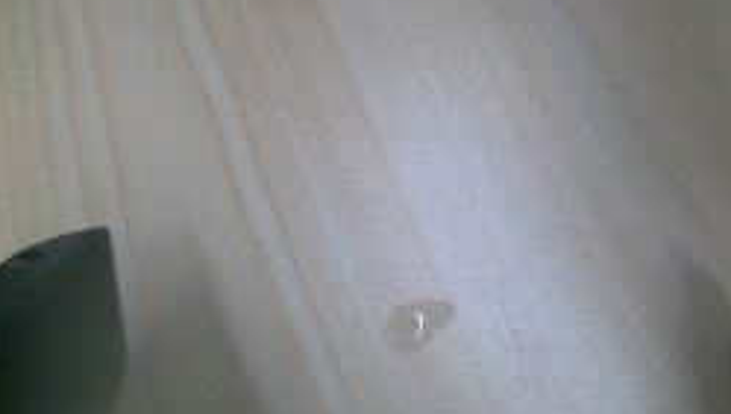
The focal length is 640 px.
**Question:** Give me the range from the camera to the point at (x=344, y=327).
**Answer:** 9.9 centimetres

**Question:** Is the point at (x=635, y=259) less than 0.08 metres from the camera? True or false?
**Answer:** false

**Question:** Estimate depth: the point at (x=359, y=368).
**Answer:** 9.6 centimetres

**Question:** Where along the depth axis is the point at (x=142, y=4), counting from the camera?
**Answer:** 13.1 centimetres

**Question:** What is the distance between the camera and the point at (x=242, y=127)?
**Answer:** 11.7 centimetres

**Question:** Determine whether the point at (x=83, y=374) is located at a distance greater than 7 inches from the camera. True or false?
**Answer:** false

